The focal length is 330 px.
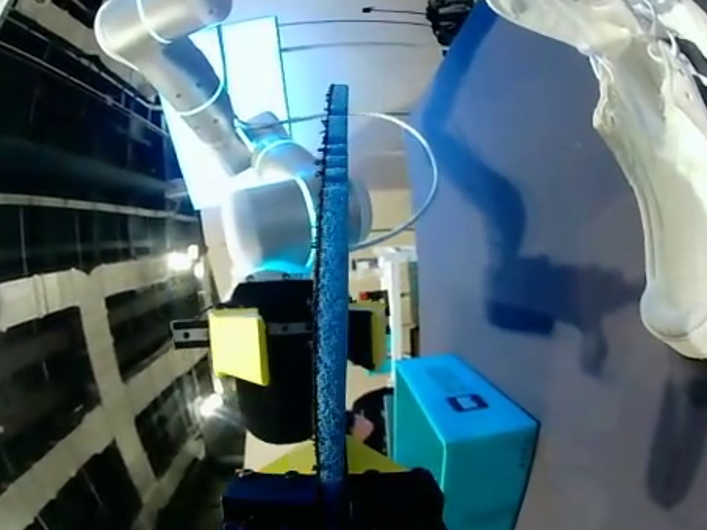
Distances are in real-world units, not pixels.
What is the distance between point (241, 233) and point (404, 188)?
2.016 metres

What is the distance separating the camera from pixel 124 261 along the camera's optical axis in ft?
13.009

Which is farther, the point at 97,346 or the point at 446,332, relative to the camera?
the point at 97,346

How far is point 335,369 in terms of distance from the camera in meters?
0.079

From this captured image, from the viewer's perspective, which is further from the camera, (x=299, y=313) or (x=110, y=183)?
(x=110, y=183)

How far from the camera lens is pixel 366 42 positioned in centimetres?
170.9

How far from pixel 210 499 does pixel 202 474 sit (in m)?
0.532

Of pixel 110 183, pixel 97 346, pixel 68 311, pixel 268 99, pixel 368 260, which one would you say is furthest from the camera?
pixel 110 183

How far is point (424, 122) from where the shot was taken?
78.0 cm

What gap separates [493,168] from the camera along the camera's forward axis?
0.476 metres

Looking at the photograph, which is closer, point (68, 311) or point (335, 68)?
point (335, 68)

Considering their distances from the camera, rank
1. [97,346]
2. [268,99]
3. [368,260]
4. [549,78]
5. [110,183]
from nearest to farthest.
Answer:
1. [549,78]
2. [268,99]
3. [368,260]
4. [97,346]
5. [110,183]

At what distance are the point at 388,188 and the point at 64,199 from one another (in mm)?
3833

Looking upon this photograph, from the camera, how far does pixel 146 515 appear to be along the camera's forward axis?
3.010 meters

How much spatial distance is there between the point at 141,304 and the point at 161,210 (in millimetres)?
1626

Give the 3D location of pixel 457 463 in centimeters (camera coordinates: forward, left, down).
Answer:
(34.1, -13.3, 24.0)

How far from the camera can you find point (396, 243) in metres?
2.297

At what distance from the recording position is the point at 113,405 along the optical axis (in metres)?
3.229

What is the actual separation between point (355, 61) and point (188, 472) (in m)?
6.004

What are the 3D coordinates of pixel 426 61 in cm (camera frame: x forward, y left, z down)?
(195.5, -51.4, -143.1)

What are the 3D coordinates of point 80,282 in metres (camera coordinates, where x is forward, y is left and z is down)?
(3.109, 3.399, 0.078)

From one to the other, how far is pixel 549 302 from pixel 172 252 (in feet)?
19.150

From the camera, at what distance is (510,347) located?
453mm
